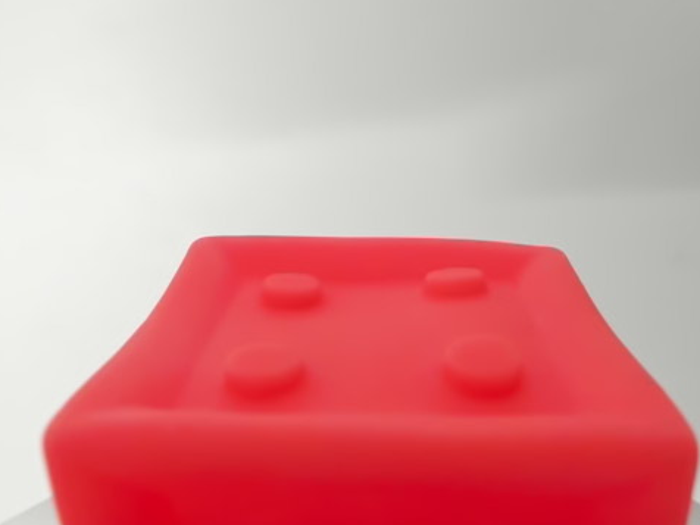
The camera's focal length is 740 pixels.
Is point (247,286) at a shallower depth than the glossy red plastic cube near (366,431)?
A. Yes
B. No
B
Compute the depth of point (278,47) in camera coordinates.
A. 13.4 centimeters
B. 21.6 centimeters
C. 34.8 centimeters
B
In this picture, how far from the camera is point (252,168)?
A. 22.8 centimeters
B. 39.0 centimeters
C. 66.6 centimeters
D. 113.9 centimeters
A
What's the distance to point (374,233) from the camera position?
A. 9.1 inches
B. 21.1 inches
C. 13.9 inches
A
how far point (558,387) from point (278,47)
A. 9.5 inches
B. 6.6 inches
B
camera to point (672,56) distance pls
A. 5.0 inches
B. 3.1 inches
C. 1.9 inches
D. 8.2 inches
D
